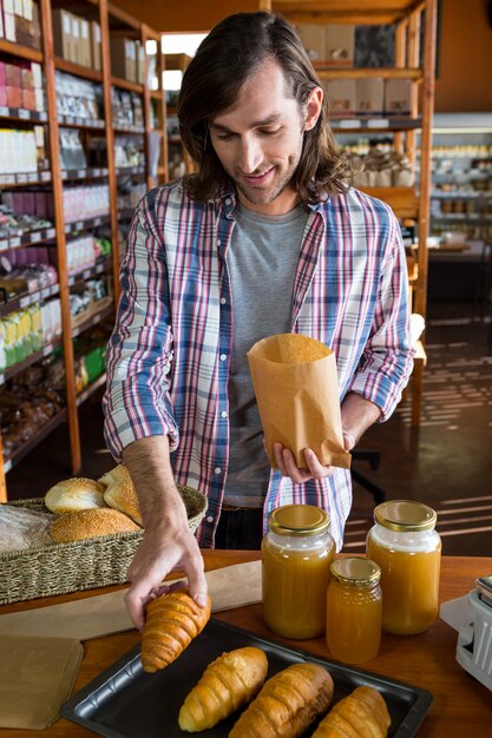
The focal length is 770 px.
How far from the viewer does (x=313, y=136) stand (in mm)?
1693

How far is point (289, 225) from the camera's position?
5.60ft

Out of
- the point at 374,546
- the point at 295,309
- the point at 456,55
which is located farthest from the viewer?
the point at 456,55

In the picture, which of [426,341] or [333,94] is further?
[426,341]

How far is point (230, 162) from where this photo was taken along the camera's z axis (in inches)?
60.2

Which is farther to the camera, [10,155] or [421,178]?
[421,178]

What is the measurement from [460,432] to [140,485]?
13.8ft

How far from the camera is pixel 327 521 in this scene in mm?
1200

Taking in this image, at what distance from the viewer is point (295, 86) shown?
1.52m

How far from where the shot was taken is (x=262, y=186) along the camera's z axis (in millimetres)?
1550

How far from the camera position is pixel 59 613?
1318mm

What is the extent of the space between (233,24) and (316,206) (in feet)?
1.34

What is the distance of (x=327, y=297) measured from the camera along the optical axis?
1.68 m

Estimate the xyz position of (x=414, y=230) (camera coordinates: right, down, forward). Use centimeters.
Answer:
(117, -96, 531)

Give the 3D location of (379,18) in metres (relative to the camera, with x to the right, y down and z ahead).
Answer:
(0.99, -2.60, 5.67)

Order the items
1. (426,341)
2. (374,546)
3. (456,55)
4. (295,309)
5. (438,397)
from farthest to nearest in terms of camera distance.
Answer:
1. (456,55)
2. (426,341)
3. (438,397)
4. (295,309)
5. (374,546)

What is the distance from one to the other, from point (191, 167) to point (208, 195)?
5.66 meters

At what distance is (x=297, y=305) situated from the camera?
1.66 meters

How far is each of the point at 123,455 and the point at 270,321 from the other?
464mm

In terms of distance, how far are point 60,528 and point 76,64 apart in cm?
388

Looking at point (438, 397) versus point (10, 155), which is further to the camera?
point (438, 397)

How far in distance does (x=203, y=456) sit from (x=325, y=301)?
1.45 feet

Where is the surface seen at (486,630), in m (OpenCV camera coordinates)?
(0.34, 0.37, 1.08)
